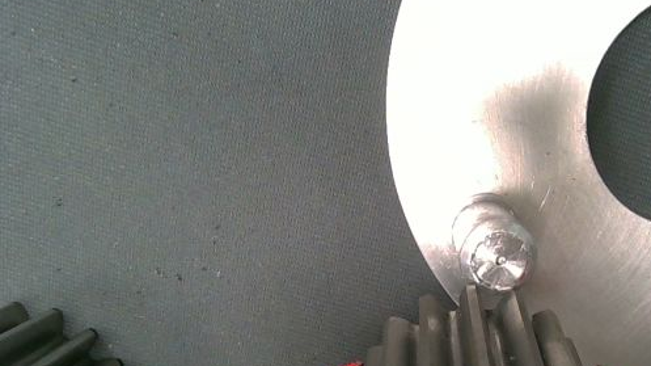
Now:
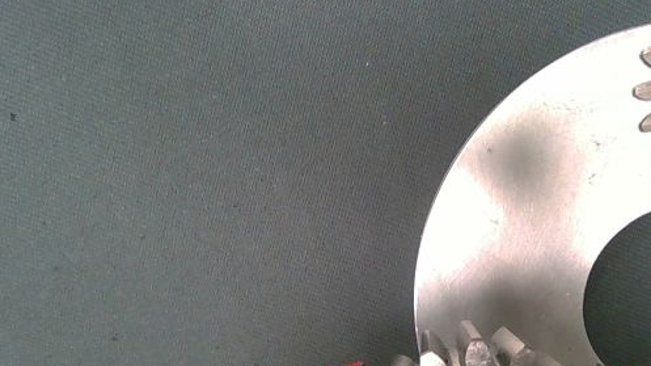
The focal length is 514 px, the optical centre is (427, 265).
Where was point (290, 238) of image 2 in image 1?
[241, 69]
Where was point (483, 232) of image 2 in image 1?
[463, 38]
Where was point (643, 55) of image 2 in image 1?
out of view
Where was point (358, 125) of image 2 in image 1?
out of view
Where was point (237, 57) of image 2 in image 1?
out of view
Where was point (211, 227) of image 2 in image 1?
[151, 62]
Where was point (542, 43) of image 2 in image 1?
out of view
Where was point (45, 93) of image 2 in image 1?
out of view
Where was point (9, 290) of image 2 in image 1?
out of view
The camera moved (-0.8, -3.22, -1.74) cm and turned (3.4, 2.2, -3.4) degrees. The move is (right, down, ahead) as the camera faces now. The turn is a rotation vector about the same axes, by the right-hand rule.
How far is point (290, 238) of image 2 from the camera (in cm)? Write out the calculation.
Same point in image 1: (241, 69)
Lens distortion: small
Without the rotation = (241, 69) rotated by (-3.4, -2.2, 3.4) degrees = (234, 90)
Shift in y = 90 − 238 = -148 px
Pixels from centre = 90 − 265 = -175 px
Depth = (focal length × move down − pixels from centre × move ahead) / shift = (514 × (-3.22) − (-175) × (-1.74)) / (-148) = (-1655.08 − 304.5) / (-148) = -1959.58 / (-148) = 13.2 cm
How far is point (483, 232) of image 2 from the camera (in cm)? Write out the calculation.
Same point in image 1: (463, 38)
Lens distortion: small
Without the rotation = (463, 38) rotated by (-3.4, -2.2, 3.4) degrees = (455, 76)
Shift in y = 76 − 232 = -156 px
Pixels from centre = 76 − 265 = -189 px
Depth = (focal length × move down − pixels from centre × move ahead) / shift = (514 × (-3.22) − (-189) × (-1.74)) / (-156) = (-1655.08 − 328.86) / (-156) = -1983.94 / (-156) = 12.7 cm
